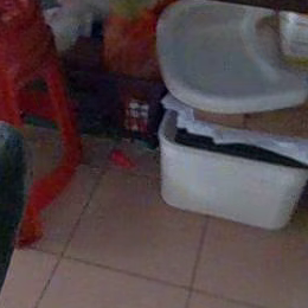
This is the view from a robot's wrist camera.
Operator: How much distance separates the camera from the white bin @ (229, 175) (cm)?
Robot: 98.7
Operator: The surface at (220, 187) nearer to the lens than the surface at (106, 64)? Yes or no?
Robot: Yes.
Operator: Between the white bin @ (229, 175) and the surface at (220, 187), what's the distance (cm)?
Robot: 4.5
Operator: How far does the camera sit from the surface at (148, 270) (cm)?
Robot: 99.8
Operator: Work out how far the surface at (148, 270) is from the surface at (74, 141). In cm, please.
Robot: 33.6
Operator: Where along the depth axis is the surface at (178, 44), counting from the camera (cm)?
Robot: 109.4
